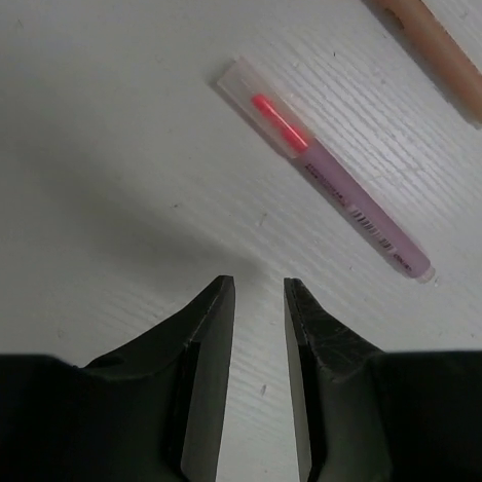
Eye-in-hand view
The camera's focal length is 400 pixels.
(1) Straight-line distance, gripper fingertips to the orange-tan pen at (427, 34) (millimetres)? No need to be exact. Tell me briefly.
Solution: Something like 111mm.
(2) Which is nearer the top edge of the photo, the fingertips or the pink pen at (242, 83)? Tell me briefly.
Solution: The pink pen at (242, 83) is closer to the top edge than the fingertips.
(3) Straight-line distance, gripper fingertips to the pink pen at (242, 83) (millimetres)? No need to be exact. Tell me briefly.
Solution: Something like 73mm.
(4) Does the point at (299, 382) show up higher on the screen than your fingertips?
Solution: No.
